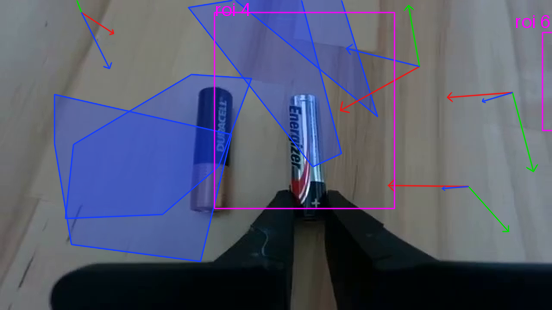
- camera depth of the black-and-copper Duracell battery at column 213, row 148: 0.105 m
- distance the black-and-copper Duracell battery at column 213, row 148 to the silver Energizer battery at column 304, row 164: 0.035 m
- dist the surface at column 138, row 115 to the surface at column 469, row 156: 0.145 m
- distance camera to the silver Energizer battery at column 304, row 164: 0.105 m
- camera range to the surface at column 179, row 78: 0.126 m
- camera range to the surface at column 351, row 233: 0.071 m
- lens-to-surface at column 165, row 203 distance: 0.109 m
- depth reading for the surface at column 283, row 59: 0.131 m
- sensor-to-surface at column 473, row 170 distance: 0.120 m
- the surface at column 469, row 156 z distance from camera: 0.122 m
